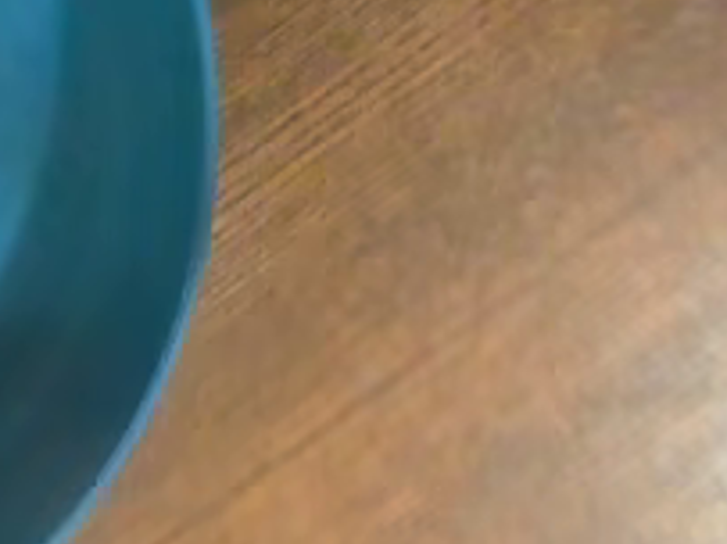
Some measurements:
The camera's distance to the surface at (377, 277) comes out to 228 mm.
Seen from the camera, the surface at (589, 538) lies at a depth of 234 mm.
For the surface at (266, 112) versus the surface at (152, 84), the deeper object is the surface at (266, 112).
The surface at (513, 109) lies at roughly 225 mm from the camera.
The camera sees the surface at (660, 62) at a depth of 224 mm.
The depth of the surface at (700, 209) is 227 mm.
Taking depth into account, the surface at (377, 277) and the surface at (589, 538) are 66 mm apart.
